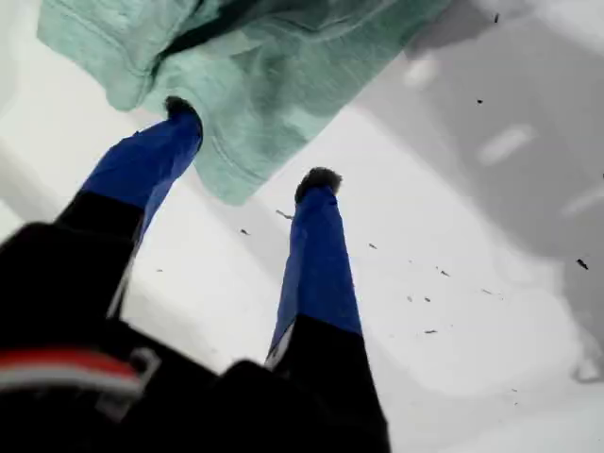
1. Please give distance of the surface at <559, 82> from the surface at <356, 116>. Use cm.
7.1
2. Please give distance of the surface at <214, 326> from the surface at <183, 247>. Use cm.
8.1
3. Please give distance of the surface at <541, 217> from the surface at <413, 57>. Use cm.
8.0
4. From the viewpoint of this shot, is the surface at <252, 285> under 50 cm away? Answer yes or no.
Yes
